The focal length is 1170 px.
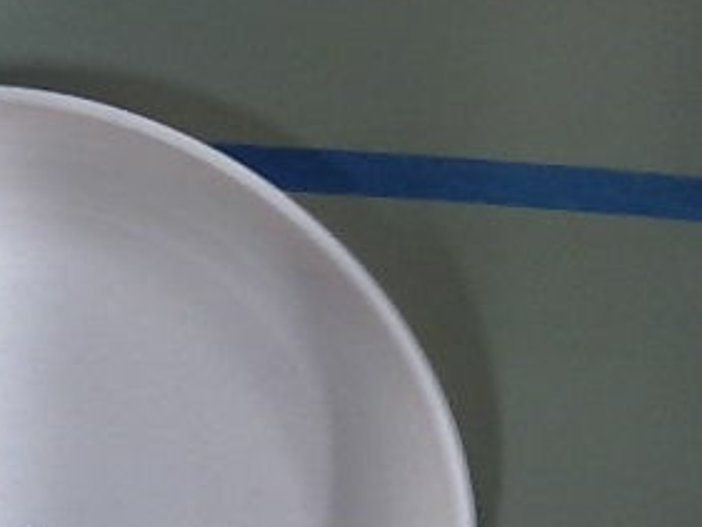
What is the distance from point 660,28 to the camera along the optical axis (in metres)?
0.252

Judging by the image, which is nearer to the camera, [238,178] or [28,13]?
[238,178]

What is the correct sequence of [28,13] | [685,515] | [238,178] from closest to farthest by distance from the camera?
[238,178], [28,13], [685,515]

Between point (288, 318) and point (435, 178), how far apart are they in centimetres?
4.4

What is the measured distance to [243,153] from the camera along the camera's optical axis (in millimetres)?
255

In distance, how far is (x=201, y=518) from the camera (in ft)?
0.881

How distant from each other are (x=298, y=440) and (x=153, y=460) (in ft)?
0.110

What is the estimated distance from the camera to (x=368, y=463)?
25.9cm

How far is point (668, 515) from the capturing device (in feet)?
0.904

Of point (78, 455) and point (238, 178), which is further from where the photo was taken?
point (78, 455)

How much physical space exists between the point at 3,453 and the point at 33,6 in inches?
3.94

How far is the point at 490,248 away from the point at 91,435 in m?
0.100

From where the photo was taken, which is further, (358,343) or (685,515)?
(685,515)

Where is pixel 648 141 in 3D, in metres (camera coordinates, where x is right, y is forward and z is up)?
(0.064, 0.257, 0.027)

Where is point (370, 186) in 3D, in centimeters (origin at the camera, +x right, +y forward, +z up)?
(0.4, 25.7, 1.7)

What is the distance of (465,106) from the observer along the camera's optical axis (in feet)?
0.833

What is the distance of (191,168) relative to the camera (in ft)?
0.754

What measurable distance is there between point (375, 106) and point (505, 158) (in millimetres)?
31

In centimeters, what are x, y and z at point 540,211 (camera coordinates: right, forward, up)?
(4.2, 25.9, 1.2)

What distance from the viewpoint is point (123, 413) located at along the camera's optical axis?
26.2 centimetres

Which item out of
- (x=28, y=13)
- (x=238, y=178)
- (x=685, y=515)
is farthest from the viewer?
(x=685, y=515)

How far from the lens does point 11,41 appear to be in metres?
0.248

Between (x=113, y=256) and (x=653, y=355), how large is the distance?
0.123m
